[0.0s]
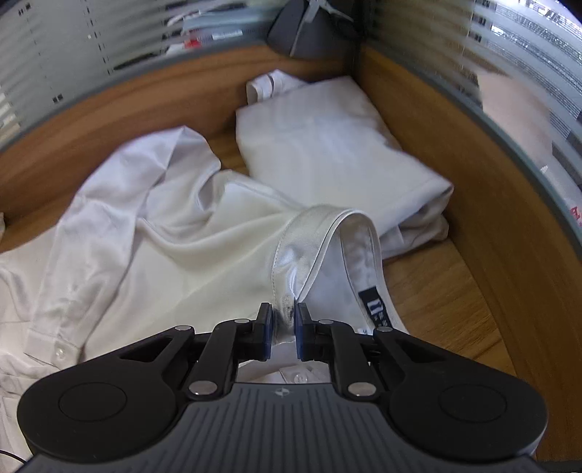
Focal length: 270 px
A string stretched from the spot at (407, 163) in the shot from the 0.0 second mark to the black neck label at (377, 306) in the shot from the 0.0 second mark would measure 132mm.
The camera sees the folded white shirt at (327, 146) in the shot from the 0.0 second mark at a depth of 266mm.
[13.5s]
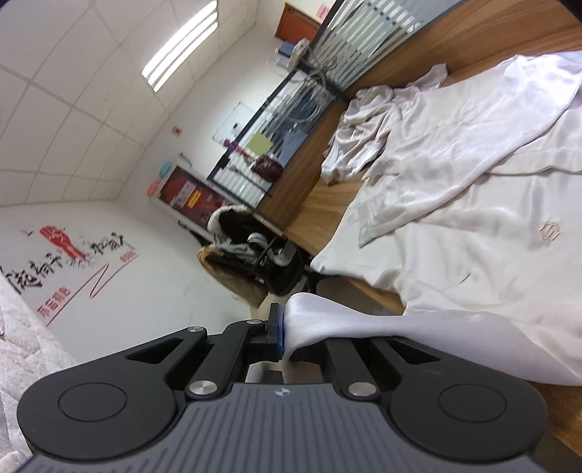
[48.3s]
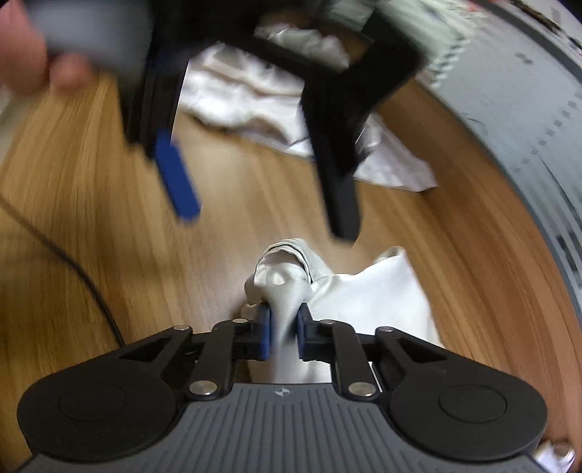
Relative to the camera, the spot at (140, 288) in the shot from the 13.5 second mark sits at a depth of 2371mm.
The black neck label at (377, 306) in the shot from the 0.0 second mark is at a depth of 212mm.
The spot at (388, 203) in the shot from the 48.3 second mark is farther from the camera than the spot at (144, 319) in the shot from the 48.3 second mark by 165mm.
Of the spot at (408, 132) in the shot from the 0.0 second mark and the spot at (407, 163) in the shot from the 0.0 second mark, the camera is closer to the spot at (407, 163) in the shot from the 0.0 second mark.
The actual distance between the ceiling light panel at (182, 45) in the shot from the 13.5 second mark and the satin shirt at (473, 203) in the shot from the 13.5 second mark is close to 3795mm.
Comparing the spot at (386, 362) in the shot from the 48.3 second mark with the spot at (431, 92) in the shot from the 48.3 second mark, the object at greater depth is the spot at (431, 92) in the shot from the 48.3 second mark.
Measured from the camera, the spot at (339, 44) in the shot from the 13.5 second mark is 691mm away.
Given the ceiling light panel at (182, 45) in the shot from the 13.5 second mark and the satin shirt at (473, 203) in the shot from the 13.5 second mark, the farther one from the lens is the ceiling light panel.
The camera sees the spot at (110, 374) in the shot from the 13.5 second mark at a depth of 53mm.
